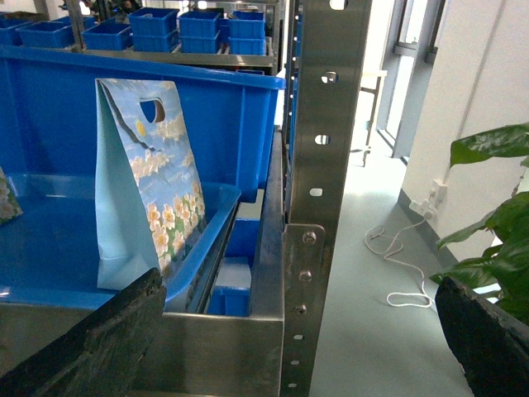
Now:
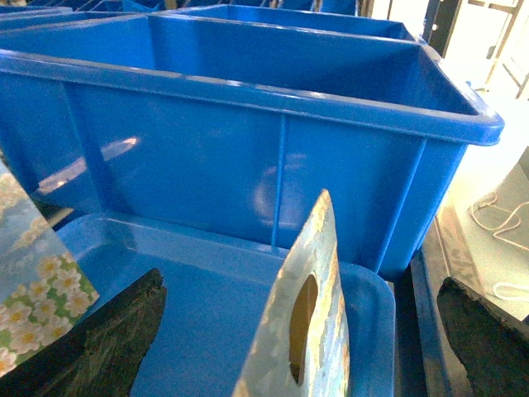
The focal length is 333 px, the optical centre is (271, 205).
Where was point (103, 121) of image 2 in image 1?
[37, 90]
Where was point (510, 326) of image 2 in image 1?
on the gripper
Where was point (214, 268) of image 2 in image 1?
hidden
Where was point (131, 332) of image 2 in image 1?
on the gripper
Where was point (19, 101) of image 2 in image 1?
out of view
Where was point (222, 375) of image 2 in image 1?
hidden
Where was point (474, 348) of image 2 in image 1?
on the gripper
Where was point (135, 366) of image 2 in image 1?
on the gripper
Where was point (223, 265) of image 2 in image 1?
hidden
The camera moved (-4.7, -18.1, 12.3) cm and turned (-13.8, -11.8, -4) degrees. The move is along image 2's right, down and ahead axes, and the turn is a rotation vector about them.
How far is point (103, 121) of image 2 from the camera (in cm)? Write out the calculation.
In image 1: (37, 90)
Lens distortion: small
With the camera's turn undone = (37, 90) rotated by (13.8, 11.8, 4) degrees = (118, -4)
Shift in y = -4 - 121 = -125 px
Pixels from centre = -4 - 205 = -209 px
Depth = (focal length * move down - pixels from centre * move ahead) / shift = (333 * (-18.1) - (-209) * 12.3) / (-125) = (-6027.3 - (-2570.7)) / (-125) = -3456.6 / (-125) = 27.7 cm
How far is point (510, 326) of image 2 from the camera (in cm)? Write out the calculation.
In image 1: it moves with the camera, so can't triangulate
Depth by eye ~ 7.7 cm
